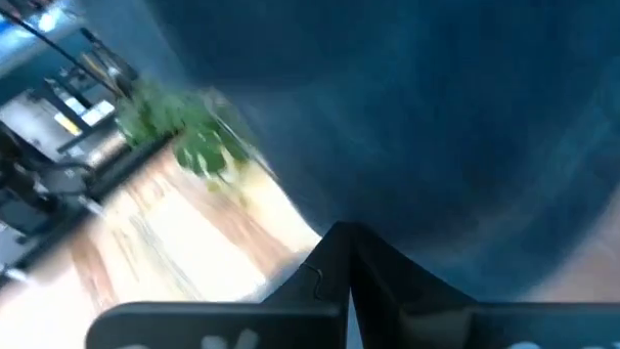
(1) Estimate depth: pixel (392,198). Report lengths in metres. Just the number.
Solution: 0.109
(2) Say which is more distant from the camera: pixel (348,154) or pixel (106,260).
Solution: pixel (106,260)
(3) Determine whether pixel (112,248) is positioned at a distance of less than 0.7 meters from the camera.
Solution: yes
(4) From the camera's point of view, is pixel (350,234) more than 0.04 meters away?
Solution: yes
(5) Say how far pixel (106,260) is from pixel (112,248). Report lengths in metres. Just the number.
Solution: 0.017
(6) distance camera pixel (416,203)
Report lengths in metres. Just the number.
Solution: 0.110
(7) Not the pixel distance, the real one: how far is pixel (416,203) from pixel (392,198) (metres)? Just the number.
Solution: 0.009
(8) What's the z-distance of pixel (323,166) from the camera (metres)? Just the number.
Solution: 0.106
